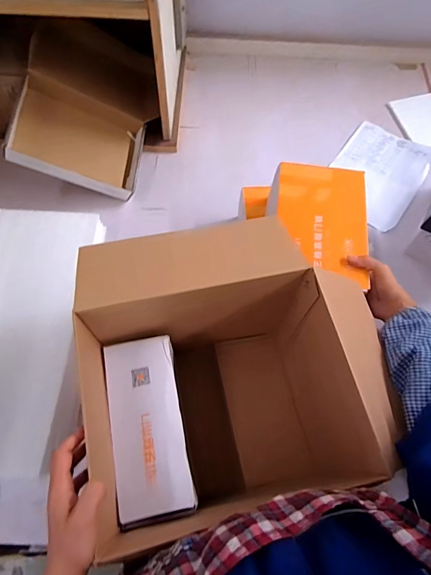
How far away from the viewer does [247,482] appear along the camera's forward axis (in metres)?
0.59

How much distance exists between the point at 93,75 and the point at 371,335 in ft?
2.78

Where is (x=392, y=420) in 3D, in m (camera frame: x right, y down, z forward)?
(0.212, 0.160, 0.436)

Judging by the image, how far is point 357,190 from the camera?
25.48 inches

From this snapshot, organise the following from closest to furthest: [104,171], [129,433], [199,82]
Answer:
[129,433], [104,171], [199,82]

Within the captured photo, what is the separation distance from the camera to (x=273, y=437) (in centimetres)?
63.2

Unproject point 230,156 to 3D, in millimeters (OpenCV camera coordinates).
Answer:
(38, -323, 924)

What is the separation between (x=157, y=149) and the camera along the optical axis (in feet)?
2.96

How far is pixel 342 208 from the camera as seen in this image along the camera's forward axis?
627mm

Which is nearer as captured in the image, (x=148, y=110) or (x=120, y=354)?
(x=120, y=354)

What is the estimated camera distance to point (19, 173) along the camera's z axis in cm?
89.6

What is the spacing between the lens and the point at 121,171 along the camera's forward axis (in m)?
0.91

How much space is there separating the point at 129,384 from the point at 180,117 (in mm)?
718

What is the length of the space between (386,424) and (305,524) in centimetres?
18.4

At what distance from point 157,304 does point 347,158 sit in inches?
26.21

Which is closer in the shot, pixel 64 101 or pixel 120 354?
pixel 120 354

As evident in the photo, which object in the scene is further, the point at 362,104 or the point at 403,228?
the point at 362,104

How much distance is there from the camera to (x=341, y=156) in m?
0.95

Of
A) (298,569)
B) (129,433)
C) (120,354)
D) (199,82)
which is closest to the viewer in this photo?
(298,569)

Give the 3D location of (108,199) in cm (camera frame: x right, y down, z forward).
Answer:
(-24.5, -20.0, 85.3)

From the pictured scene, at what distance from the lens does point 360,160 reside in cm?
93.1

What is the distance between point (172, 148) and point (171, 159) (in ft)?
0.09

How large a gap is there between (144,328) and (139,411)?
126 mm
